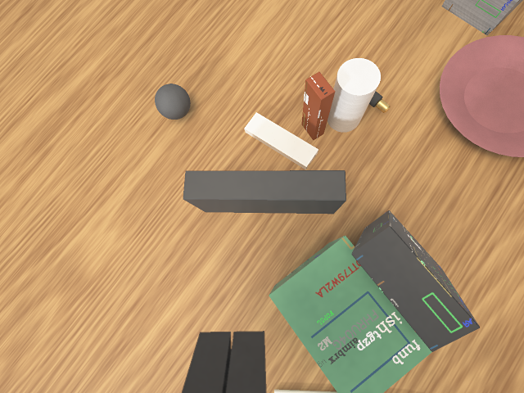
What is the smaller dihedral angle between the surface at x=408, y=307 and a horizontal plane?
24°
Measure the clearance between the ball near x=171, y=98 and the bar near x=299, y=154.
3 in
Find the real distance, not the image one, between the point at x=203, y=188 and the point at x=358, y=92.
6 in
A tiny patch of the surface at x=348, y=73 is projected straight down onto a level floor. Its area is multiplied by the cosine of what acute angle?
0°
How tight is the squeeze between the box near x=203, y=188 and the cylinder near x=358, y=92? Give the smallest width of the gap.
3 in
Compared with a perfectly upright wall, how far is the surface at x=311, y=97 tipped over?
0°
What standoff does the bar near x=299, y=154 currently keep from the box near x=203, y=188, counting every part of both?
1 in
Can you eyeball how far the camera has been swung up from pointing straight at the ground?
14°
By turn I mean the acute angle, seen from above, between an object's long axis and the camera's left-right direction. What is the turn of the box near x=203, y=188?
2°
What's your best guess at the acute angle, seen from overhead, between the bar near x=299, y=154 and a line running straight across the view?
35°
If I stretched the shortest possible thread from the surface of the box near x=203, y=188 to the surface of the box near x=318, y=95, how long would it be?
2 in
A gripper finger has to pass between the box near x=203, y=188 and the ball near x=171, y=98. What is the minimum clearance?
4 in
